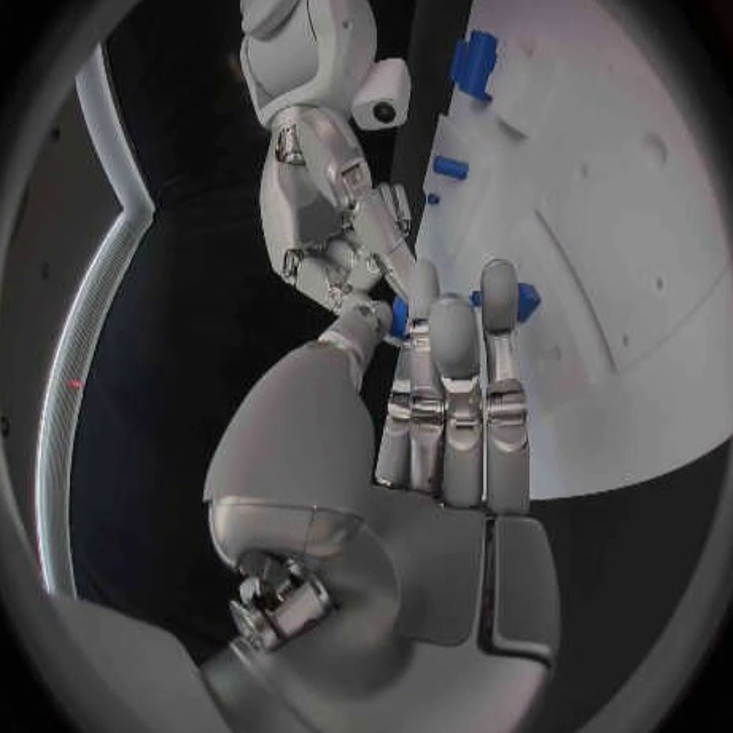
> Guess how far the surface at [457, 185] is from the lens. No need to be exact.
Approx. 0.21 m
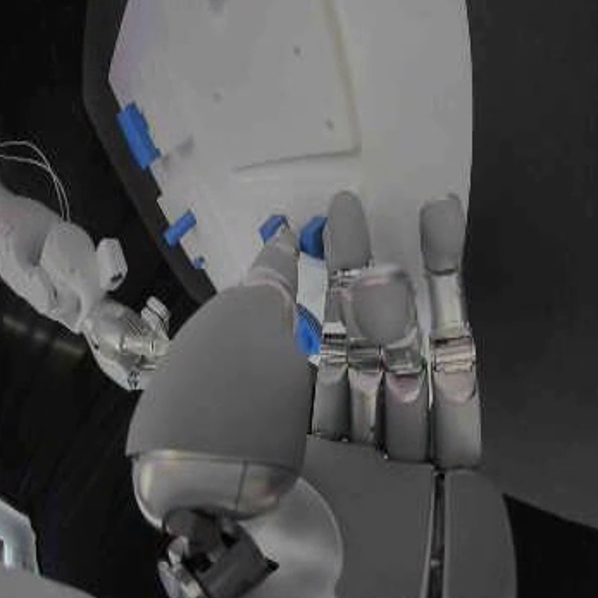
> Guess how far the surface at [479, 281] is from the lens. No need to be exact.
Approx. 0.11 m
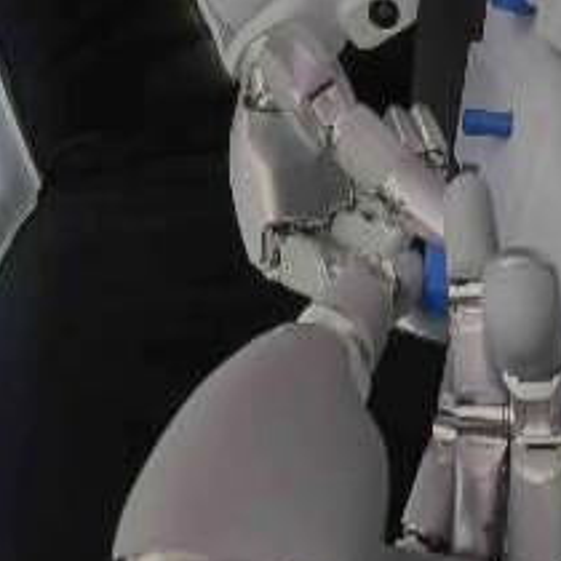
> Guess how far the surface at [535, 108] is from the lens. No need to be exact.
Approx. 0.20 m
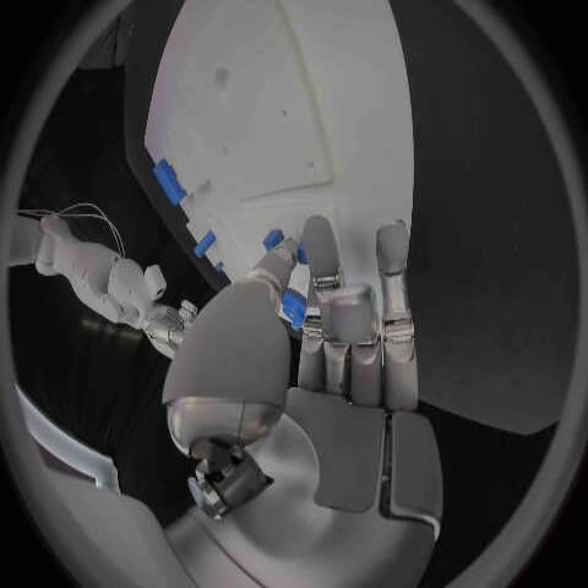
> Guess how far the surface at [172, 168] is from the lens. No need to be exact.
Approx. 0.17 m
